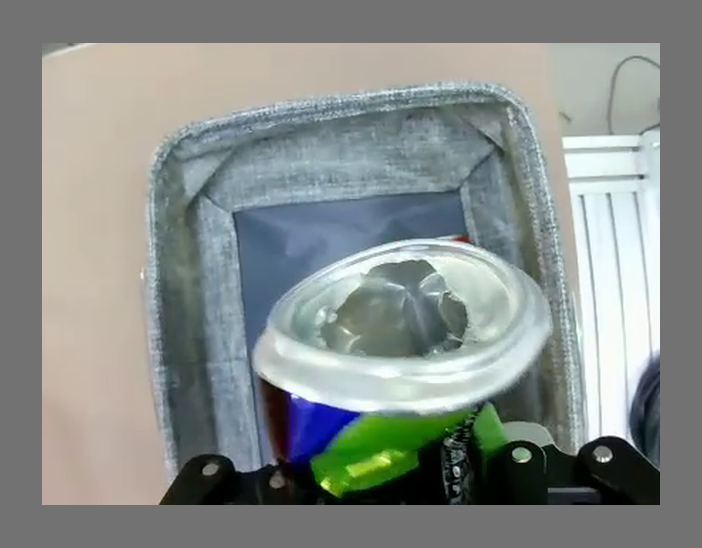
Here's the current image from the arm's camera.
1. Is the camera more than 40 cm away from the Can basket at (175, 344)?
no
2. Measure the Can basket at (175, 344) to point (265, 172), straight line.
12.5 cm
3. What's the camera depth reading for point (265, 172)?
32.9 cm
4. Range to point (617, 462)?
9.2 cm
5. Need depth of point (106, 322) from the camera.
34.8 cm
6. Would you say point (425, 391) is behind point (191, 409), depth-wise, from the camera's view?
no
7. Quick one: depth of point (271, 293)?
33.5 cm
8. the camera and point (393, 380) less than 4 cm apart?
no
